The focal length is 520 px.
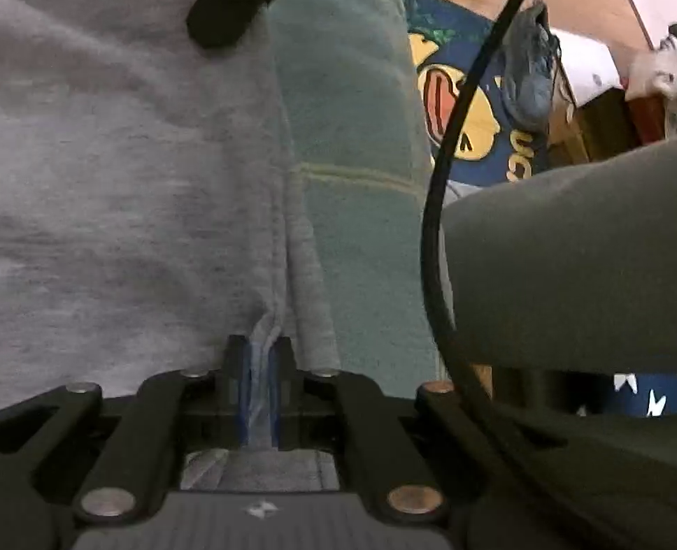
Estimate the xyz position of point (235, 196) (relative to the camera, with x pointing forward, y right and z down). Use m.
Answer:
(0.159, -0.032, -0.024)

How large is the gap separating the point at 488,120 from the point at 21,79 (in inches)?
34.98

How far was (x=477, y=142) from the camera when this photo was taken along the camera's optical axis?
2.902ft

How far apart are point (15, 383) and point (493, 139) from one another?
909 millimetres

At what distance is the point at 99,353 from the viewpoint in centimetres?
12.9

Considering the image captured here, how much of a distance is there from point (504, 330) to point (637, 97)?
2.277 ft

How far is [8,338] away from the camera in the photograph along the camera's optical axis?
11.6cm

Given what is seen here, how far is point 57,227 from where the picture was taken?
0.415 ft

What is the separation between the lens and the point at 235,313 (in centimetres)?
15.3

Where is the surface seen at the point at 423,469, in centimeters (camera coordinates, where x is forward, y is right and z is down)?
(7.0, 1.3, 2.8)

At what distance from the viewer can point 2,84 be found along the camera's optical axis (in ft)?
0.411

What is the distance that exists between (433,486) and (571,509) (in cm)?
1.9

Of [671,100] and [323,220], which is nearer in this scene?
[323,220]

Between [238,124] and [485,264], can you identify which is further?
[485,264]

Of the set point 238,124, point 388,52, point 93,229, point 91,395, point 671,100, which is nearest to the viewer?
point 91,395

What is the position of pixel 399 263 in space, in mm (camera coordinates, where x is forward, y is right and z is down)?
(195, 23, -4)

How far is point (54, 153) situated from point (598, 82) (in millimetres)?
1217

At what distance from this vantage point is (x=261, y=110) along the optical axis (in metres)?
0.168

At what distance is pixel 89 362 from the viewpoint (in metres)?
0.127

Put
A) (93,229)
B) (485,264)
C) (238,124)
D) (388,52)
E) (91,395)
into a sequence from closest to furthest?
(91,395)
(93,229)
(238,124)
(388,52)
(485,264)

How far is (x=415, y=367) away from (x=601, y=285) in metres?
0.183

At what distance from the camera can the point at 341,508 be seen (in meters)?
0.061

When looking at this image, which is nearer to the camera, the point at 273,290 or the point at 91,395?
the point at 91,395
